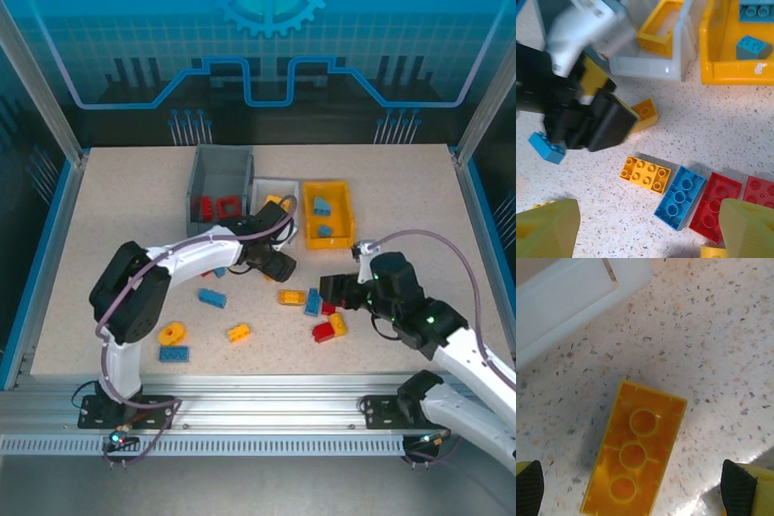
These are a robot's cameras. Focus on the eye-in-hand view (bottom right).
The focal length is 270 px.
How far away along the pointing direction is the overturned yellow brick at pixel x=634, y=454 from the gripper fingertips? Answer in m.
Around 0.026 m forward.
